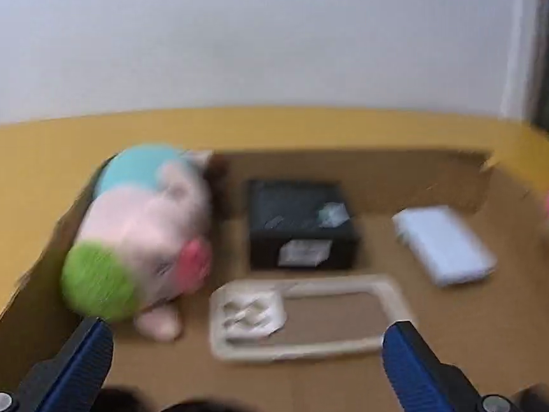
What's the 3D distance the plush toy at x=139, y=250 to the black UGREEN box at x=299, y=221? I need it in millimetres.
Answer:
151 mm
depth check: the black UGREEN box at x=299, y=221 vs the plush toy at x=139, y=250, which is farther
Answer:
the black UGREEN box
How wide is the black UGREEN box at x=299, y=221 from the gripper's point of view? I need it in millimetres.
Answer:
97 mm
